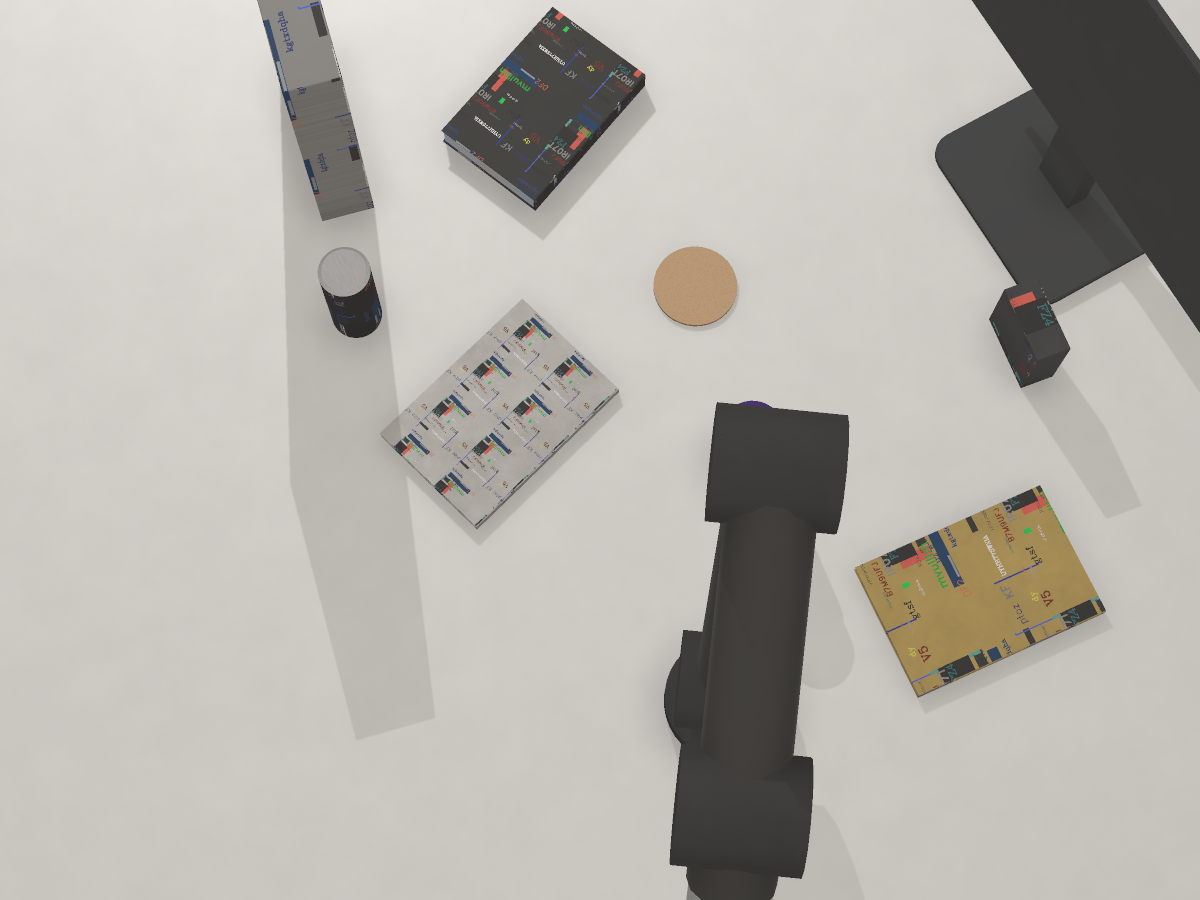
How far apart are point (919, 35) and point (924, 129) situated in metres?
0.113

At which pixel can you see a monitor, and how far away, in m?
(1104, 135), 2.122 m

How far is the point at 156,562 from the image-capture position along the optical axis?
2219mm

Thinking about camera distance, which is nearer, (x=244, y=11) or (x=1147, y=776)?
(x=1147, y=776)

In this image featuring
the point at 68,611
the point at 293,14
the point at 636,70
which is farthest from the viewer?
the point at 636,70

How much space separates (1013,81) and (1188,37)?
0.203 m

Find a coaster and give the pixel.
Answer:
(695, 286)

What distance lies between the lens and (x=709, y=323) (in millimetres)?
2292

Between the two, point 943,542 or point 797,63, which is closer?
point 943,542

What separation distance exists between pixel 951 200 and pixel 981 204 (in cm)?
3.3

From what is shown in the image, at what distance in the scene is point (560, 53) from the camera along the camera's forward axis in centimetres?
235.2

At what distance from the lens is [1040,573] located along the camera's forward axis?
2.209 meters

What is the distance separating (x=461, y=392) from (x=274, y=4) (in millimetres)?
449

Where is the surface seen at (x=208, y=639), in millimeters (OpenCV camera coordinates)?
(-397, 192, 2197)

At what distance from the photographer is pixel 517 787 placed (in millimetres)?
2156

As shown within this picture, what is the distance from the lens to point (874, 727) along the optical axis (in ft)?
7.132

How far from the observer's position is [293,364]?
2.280m

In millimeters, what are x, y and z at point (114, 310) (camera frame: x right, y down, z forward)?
(-515, -148, 2296)

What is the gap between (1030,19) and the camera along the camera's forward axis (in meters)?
2.144
